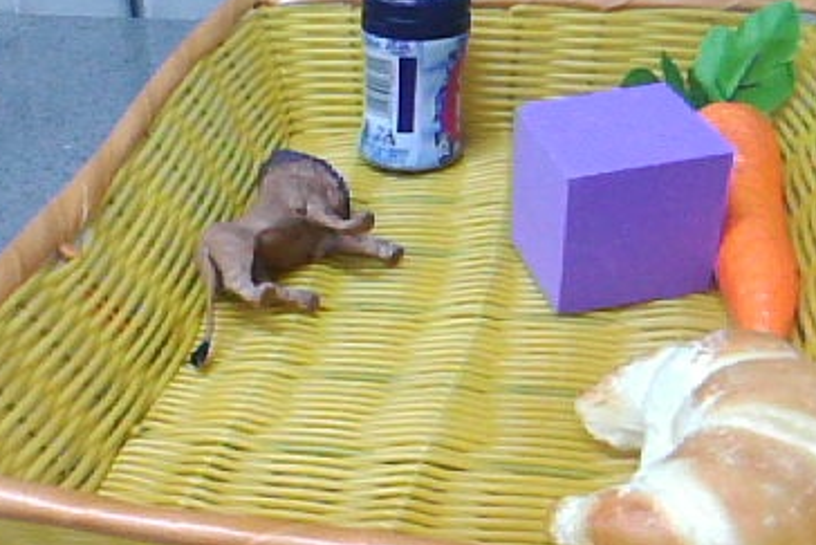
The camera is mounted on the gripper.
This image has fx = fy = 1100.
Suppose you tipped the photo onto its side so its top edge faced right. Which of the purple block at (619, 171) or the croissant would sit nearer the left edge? the croissant
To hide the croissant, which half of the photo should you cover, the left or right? right
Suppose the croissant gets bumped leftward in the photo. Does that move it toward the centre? yes
